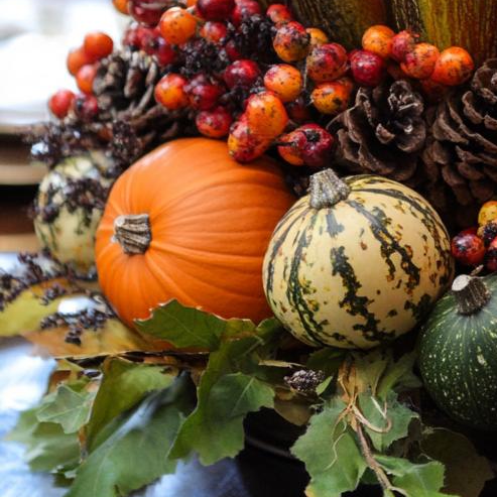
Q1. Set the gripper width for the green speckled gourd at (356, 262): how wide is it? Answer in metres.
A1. 0.080 m

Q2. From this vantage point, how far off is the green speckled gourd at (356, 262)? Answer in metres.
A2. 1.034 m

